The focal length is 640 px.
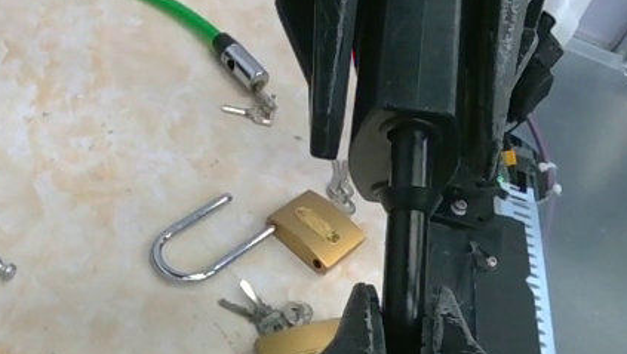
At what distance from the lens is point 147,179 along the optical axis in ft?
1.516

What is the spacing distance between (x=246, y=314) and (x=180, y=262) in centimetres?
5.5

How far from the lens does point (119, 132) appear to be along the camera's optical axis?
485mm

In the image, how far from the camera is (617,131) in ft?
2.243

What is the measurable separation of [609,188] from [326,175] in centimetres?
29.8

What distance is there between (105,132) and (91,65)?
0.070 meters

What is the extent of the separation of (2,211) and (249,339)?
168mm

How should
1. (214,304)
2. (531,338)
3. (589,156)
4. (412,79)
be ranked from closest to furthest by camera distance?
1. (412,79)
2. (214,304)
3. (531,338)
4. (589,156)

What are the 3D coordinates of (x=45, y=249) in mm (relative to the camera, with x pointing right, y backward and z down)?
(-158, -406, 44)

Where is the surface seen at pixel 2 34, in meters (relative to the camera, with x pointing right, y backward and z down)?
(-0.227, -0.518, -0.104)

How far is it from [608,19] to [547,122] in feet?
0.798

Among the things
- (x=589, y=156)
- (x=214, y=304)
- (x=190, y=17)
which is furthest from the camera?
(x=589, y=156)

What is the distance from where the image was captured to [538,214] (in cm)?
55.0

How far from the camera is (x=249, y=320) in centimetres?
40.9

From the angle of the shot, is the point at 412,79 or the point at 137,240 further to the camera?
the point at 137,240

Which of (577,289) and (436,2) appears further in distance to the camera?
(577,289)

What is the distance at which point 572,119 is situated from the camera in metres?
0.671

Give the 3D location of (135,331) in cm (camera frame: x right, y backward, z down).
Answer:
(-10.1, -38.5, 9.0)

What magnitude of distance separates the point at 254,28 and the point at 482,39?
498mm

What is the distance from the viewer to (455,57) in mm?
131

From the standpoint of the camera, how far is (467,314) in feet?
1.492

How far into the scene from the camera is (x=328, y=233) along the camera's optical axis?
1.491 feet

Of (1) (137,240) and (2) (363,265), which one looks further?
(2) (363,265)
